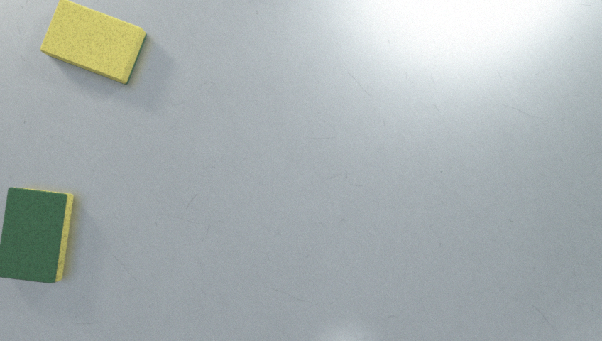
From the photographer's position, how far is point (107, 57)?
0.739 meters

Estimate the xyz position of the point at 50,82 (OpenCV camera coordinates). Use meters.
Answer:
(-0.300, -0.105, 0.762)

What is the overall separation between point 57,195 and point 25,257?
0.080 m

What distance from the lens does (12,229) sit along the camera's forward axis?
2.383ft

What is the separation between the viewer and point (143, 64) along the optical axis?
2.507 feet

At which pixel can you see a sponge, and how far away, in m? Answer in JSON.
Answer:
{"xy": [94, 41], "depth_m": 0.740}

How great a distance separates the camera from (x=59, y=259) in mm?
733

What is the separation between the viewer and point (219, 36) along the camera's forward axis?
0.767 m

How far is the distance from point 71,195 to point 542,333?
580 mm

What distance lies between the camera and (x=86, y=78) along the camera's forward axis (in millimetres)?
763

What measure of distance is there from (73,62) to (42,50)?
0.038 m

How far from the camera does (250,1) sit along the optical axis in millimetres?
769

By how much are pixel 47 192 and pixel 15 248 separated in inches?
2.84

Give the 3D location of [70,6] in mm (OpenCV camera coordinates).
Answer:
(-269, -191, 741)

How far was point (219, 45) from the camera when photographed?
766mm
